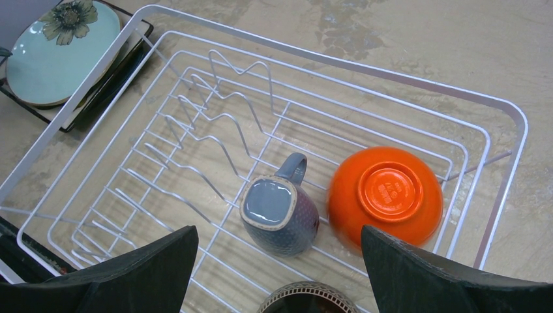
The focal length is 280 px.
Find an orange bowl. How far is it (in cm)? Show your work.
Position in the image: (385, 190)
Endpoints: (328, 203), (440, 192)
Apparent size = sqrt((440 - 328)^2 + (203 - 192)^2) = 113 px
Real size ≈ 9.6 cm
Distance = focal length * real size / apparent size = 280 * 9.6 / 113 = 23.8 cm
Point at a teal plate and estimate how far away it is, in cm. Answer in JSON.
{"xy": [62, 45], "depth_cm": 46.0}
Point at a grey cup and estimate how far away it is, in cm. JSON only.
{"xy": [279, 214], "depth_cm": 21.3}
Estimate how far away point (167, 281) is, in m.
0.11
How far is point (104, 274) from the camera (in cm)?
7.6
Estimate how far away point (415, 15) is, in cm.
38.7
